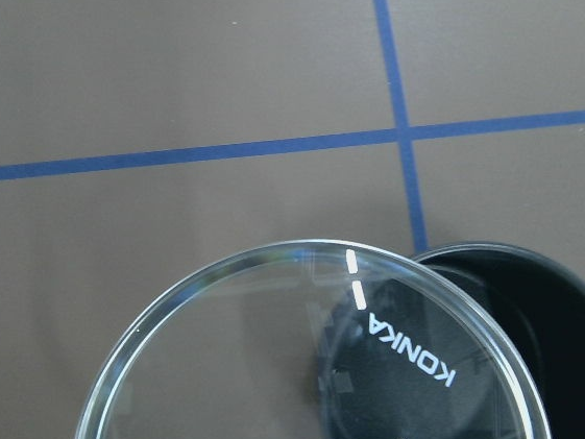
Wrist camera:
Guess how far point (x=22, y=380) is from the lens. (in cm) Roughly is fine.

Approximately 32 centimeters.

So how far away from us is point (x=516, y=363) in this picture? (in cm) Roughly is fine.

Approximately 20 centimeters.

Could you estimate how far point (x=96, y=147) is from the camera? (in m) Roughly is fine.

Approximately 0.34 meters.

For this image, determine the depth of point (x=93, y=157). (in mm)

Approximately 340 millimeters.

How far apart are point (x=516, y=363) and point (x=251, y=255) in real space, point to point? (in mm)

Approximately 118 millimeters.

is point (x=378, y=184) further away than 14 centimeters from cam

Yep.

